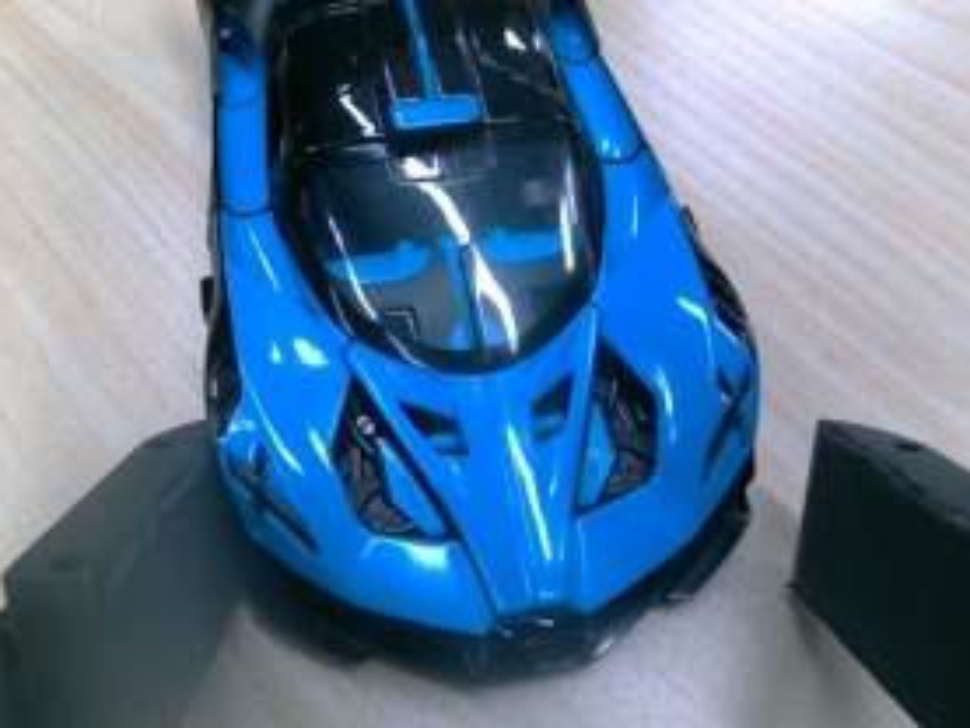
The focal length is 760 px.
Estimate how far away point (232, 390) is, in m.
0.088
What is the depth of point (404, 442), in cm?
8.7
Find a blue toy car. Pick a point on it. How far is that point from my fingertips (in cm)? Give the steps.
Where the fingertips would meet: at (514, 463), depth ≈ 11.2 cm
Blue toy car: at (485, 358), depth ≈ 9.1 cm
Forward = object depth - fingertip depth = 9.1 - 11.2 = -2.1 cm
Right of the fingertips ≈ -0.5 cm
Down from the fingertips ≈ -1.4 cm
Distance = √(forward² + right² + down²) = √((-2.1)² + (-0.5)² + (-1.4)²) = 2.6 cm
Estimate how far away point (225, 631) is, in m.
0.097
